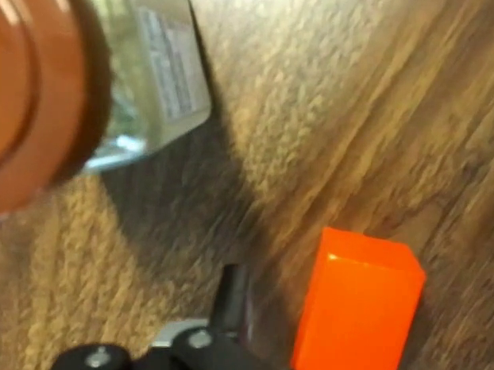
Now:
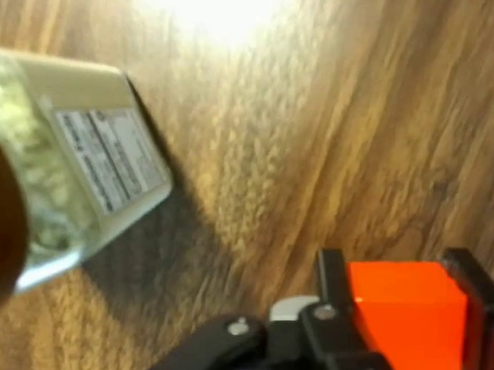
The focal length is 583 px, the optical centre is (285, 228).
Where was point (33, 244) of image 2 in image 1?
[107, 130]
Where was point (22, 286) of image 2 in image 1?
[88, 169]
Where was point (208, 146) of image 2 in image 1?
[253, 82]
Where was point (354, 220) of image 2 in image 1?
[379, 185]
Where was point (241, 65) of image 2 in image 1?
[304, 8]
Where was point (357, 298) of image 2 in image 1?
moved
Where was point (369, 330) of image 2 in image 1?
moved
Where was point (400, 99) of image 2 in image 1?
[452, 75]
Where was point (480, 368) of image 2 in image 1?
moved
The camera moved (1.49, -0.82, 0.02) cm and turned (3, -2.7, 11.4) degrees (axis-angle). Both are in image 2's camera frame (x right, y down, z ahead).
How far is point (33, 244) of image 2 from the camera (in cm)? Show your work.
In image 1: (107, 130)
Lens distortion: small
With the camera's turn undone = (107, 130) rotated by (-3, 2.7, -11.4) degrees = (125, 196)
Disparity in x = 125 - 33 = 92 px
Pixels from centre = 125 - 285 = -160 px
Depth = (focal length * move right - pixels from centre * move ahead) / disparity = (583 * 1.49 - (-160) * 0.02) / 92 = (868.67 - (-3.2)) / 92 = 871.87 / 92 = 9.5 cm
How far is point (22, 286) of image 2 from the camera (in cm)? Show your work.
In image 1: (88, 169)
Lens distortion: small
With the camera's turn undone = (88, 169) rotated by (-3, 2.7, -11.4) degrees = (114, 237)
Disparity in x = 114 - 22 = 92 px
Pixels from centre = 114 - 285 = -171 px
Depth = (focal length * move right - pixels from centre * move ahead) / disparity = (583 * 1.49 - (-171) * 0.02) / 92 = (868.67 - (-3.42)) / 92 = 872.09 / 92 = 9.5 cm
